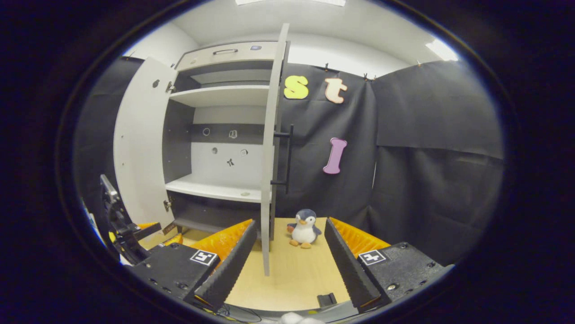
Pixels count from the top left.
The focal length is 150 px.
Quick one: depth of the surface at <339, 116>? Reply in plain English. The camera is 946 millimeters from the surface at <339, 116>.
Depth estimate for the surface at <336, 154>, please. Reply in plain English. 968 millimeters, roughly.
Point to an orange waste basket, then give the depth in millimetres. I don't see any orange waste basket in this image.
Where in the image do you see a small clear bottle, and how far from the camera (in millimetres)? I don't see any small clear bottle in this image.
